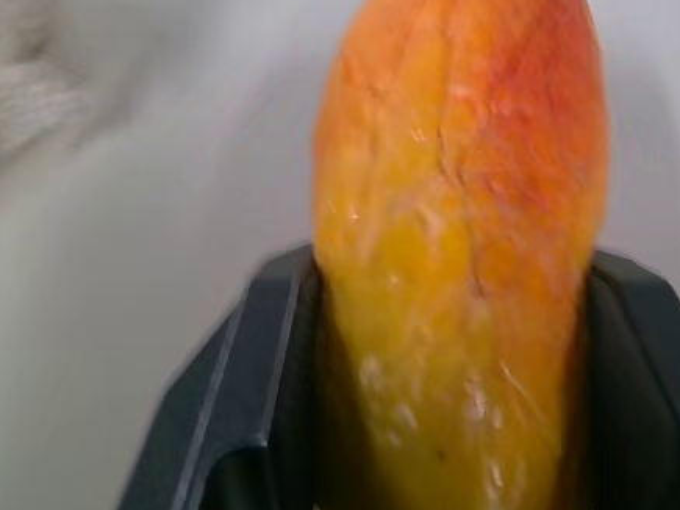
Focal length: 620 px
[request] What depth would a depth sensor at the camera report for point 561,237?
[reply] 6.9 centimetres
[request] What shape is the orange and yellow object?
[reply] It is a long, rounded oval.
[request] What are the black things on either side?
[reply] They are the jaws of the gripper.
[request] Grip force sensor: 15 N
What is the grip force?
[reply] The grip force is 15 N.
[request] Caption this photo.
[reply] Wrinkled orange-yellow object between black jaws
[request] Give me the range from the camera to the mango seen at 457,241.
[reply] 6.6 centimetres
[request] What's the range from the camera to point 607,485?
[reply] 6.9 centimetres
